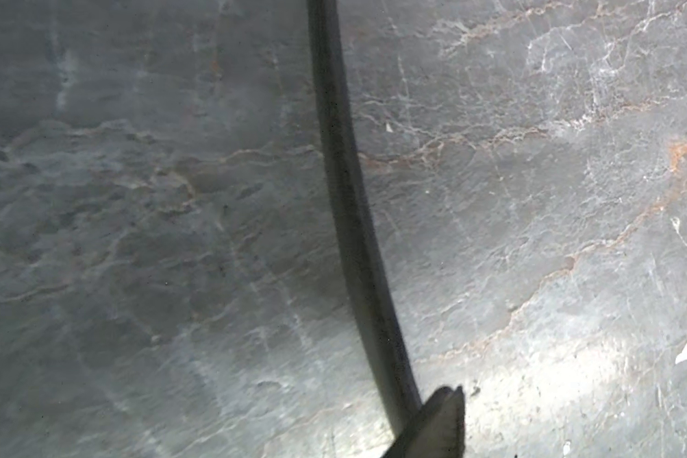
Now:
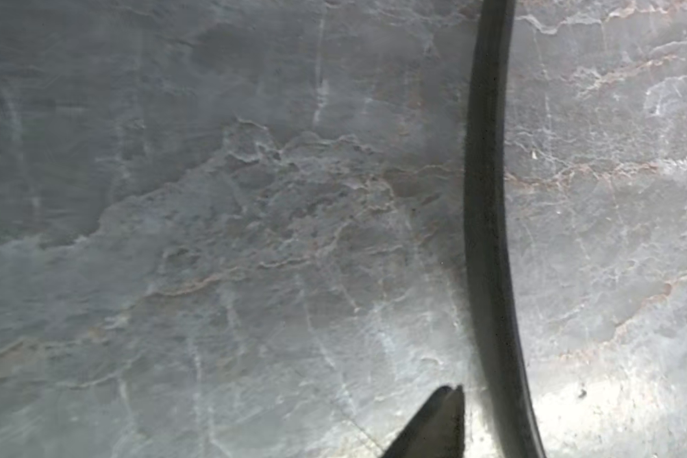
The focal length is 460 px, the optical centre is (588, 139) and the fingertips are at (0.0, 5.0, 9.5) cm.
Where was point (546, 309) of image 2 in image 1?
[421, 304]
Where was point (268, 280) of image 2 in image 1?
[8, 319]
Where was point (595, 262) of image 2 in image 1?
[479, 243]
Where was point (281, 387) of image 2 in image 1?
[48, 450]
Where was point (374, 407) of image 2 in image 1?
[194, 451]
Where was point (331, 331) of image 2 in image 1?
[119, 369]
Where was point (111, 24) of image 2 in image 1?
out of view
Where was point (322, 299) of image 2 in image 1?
[100, 332]
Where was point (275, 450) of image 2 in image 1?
out of view
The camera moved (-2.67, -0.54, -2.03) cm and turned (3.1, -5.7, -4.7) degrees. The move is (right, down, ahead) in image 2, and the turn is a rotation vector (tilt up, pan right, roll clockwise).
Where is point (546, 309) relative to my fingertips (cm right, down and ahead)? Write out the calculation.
In image 1: (421, 304)
Lens distortion: small
Without the rotation = (421, 304) rotated by (-3.1, 5.7, 4.7) degrees = (455, 314)
Shift in x = 455 − 546 = -91 px
Pixels from centre = 455 − 588 = -133 px
Depth = (focal length × move right − pixels from centre × move ahead) / shift = (460 × (-2.67) − (-133) × (-2.03)) / (-91) = (-1228.2 − 269.99) / (-91) = -1498.19 / (-91) = 16.5 cm
Right of the camera ≈ -1.5 cm
Down from the camera ≈ 5.7 cm
From the fingertips = (right, down, depth) − fingertips = (-1.5, 5.7, 16.5) − (0.0, 5.0, 9.5) = (-1.5, 0.7, 7.0) cm
Between the fingers? no
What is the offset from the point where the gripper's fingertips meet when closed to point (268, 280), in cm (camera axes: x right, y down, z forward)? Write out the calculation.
In image 1: (8, 319)
Lens distortion: small
Without the rotation = (8, 319) rotated by (-3.1, 5.7, 4.7) degrees = (93, 284)
Shift in x = 93 − 268 = -175 px
Pixels from centre = 93 − 588 = -495 px
Depth = (focal length × move right − pixels from centre × move ahead) / shift = (460 × (-2.67) − (-495) × (-2.03)) / (-175) = (-1228.2 − 1004.85) / (-175) = -2233.05 / (-175) = 12.8 cm
Right of the camera ≈ -8.9 cm
Down from the camera ≈ 3.6 cm
From the fingertips = (right, down, depth) − fingertips = (-8.9, 3.6, 12.8) − (0.0, 5.0, 9.5) = (-8.9, -1.4, 3.3) cm
Between the fingers? no
